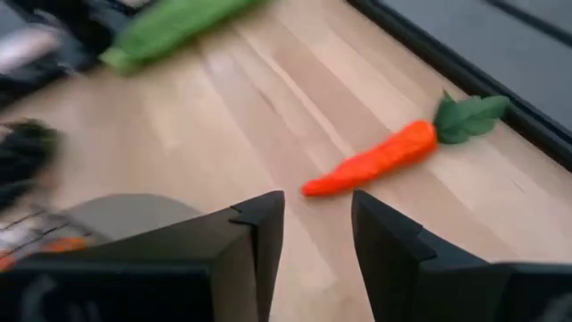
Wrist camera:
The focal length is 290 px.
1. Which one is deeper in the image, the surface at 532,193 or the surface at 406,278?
surface at 532,193
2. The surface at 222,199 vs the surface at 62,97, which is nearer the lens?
surface at 222,199
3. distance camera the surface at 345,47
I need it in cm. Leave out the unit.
40.3
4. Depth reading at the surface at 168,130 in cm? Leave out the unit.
38.9
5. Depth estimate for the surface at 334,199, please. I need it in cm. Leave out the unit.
30.4
